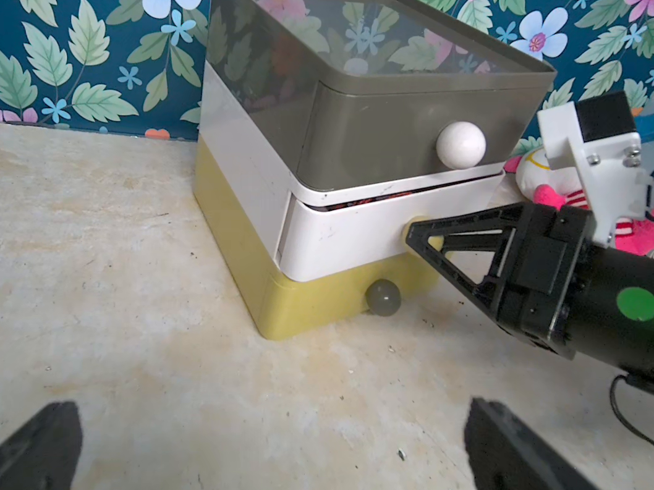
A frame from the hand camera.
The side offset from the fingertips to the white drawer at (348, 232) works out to 4.6 cm to the right.
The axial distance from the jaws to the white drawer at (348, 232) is 17.5 cm.
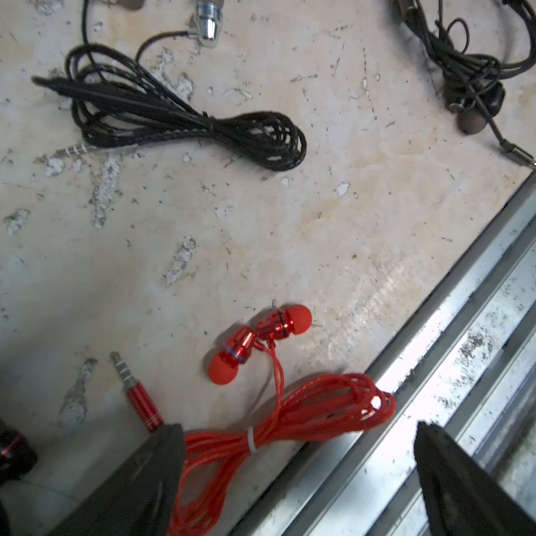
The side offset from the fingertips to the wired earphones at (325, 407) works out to 0.8 cm to the right.
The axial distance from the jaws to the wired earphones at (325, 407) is 2.5 cm.
